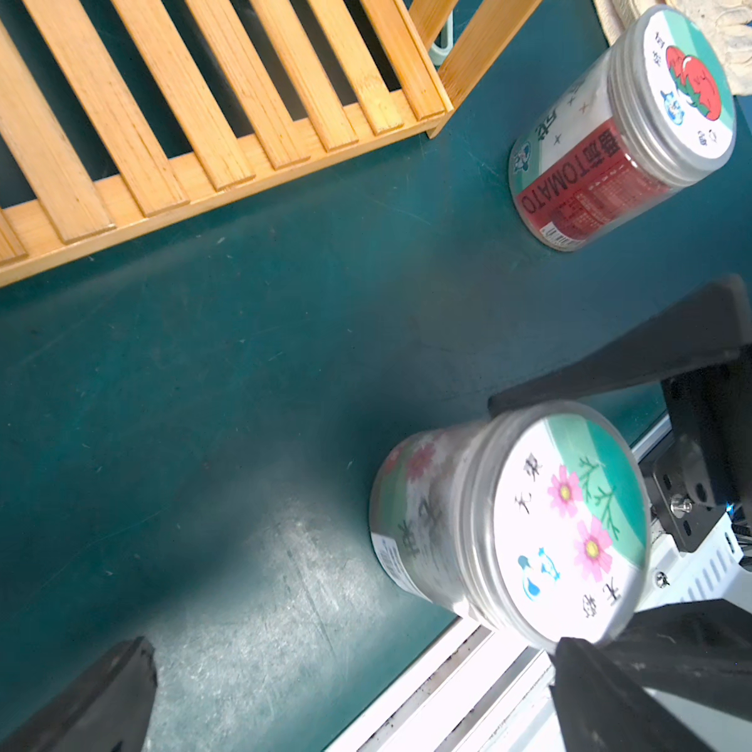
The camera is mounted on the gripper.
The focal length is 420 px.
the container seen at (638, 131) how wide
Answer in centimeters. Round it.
8 cm

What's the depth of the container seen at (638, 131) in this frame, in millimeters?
Around 209 mm.

